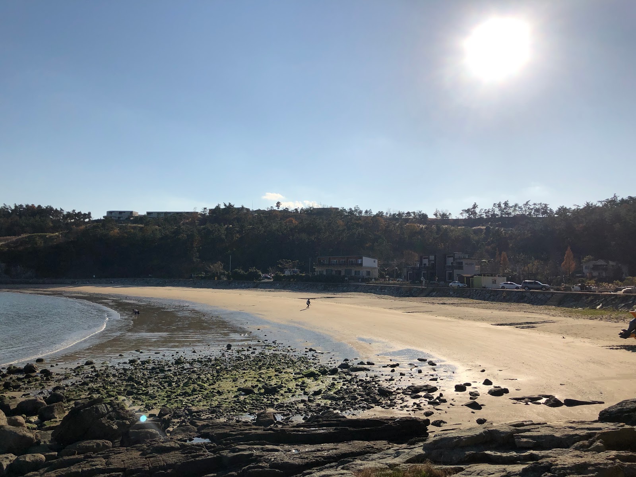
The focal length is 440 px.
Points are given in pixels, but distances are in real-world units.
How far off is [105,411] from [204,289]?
62.8 metres

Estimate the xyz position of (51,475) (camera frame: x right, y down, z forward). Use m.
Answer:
(-4.41, 3.93, 7.38)

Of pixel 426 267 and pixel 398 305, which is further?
pixel 426 267

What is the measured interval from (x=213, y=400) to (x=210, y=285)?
6933 centimetres

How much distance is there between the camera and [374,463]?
6758 mm

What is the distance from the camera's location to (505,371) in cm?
1411

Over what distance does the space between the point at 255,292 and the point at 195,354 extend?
147ft

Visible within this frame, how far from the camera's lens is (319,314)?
34.2 metres

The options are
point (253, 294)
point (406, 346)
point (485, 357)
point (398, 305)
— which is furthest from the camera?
point (253, 294)

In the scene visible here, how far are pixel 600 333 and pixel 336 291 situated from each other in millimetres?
43071

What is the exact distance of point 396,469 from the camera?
6426 millimetres

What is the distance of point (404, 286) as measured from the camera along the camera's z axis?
183 ft

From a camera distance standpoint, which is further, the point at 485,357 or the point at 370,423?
the point at 485,357

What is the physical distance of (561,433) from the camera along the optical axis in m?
6.96

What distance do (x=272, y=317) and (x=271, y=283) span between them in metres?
38.1

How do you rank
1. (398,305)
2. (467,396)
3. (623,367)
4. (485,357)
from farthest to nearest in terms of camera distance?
1. (398,305)
2. (485,357)
3. (623,367)
4. (467,396)

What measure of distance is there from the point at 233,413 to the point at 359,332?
14.4 meters

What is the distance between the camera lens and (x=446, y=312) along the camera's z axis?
110 ft

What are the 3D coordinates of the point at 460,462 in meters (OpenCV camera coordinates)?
(2.12, 3.35, 6.64)

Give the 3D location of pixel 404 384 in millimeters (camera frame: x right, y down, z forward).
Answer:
(2518, 4242, 12953)

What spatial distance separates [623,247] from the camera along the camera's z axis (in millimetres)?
70938

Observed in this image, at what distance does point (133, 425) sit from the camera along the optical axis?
368 inches

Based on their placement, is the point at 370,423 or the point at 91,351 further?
the point at 91,351
